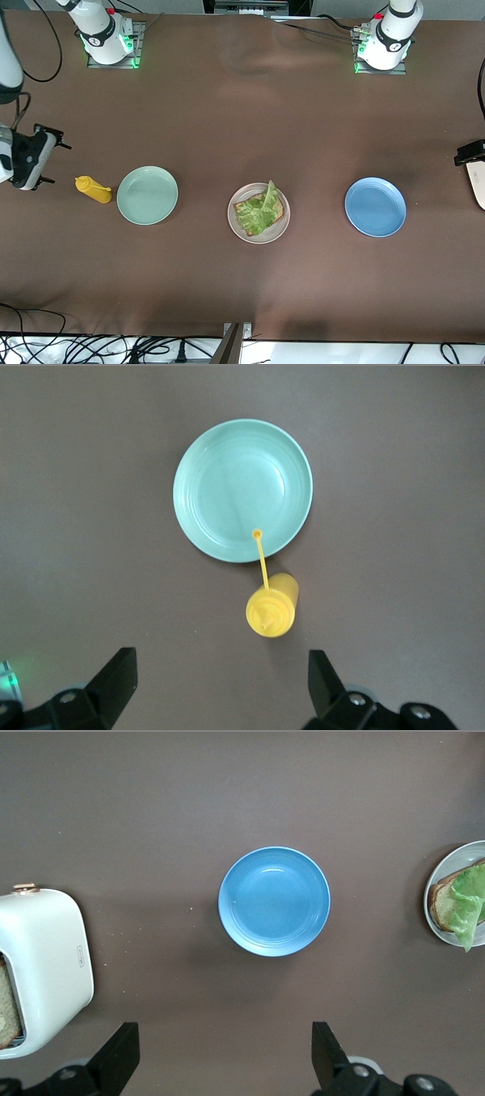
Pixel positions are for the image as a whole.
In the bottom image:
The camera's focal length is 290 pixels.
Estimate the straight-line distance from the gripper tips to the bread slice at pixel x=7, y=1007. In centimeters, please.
~38.0 cm
